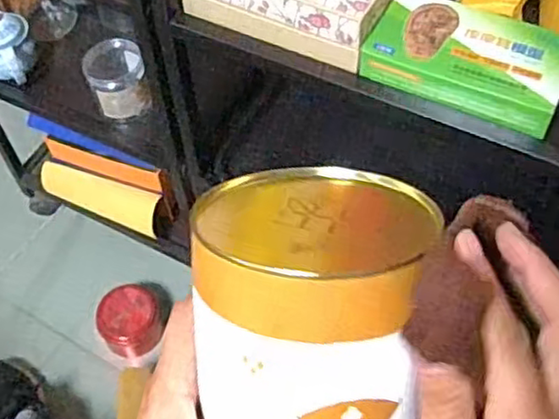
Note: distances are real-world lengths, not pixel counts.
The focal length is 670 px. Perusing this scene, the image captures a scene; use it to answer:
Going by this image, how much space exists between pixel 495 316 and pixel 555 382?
0.136ft

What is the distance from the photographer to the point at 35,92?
108.4cm

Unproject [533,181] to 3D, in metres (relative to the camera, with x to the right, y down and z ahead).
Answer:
(0.276, -0.034, 0.753)

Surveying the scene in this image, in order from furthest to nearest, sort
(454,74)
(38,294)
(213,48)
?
(38,294)
(213,48)
(454,74)

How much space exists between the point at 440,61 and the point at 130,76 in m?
0.520

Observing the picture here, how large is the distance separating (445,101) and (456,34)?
0.198ft

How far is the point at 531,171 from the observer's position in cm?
75.4

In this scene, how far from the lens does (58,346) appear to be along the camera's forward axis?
1.265 metres

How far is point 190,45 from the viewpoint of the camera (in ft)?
2.309

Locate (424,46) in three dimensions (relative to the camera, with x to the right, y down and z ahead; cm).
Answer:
(12.6, -14.3, 58.0)

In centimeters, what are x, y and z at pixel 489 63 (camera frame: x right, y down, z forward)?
(17.7, -12.5, 56.5)

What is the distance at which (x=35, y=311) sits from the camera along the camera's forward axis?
49.41 inches

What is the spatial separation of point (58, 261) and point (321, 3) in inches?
34.40

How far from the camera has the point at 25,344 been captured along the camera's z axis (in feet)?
4.103

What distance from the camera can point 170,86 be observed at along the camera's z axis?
74.2 cm

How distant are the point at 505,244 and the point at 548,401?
6.5 cm

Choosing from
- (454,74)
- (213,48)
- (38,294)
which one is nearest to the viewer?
(454,74)

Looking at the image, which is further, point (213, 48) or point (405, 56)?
point (213, 48)

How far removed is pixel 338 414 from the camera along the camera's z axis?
11.39 inches

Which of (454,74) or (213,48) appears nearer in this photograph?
(454,74)

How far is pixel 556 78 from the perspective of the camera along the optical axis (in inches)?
21.62

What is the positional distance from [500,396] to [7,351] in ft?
3.784
